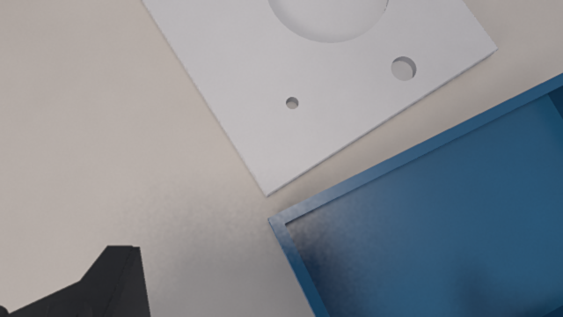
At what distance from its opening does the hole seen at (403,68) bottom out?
0.5 cm.
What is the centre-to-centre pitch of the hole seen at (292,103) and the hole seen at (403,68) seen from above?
4.6 cm.
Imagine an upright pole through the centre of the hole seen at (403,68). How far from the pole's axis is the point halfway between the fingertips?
8.4 cm.
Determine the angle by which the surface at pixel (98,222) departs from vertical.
90 degrees.
